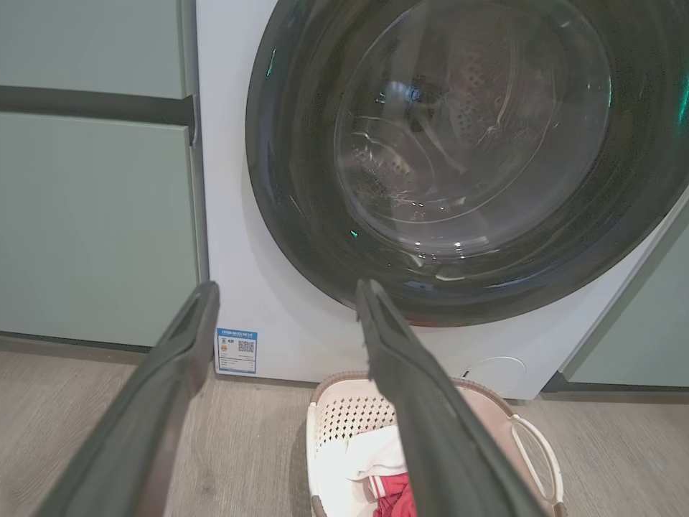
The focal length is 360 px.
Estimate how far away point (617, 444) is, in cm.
62.0
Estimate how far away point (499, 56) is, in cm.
36.7
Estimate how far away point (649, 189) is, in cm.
37.7
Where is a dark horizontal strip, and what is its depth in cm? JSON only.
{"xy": [16, 99], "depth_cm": 40.5}
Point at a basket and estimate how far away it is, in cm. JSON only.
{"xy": [352, 410], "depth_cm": 55.7}
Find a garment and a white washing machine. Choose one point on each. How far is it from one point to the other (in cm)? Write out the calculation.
Garment: at (374, 457), depth ~ 52.9 cm
White washing machine: at (457, 142), depth ~ 42.4 cm
Offset across the image ~ 44.9 cm
Depth offset = 52.9 - 42.4 = 10.5 cm
Total distance = sqrt(offset across the image**2 + depth offset**2) = sqrt(44.9**2 + 10.5**2) = 46.1 cm
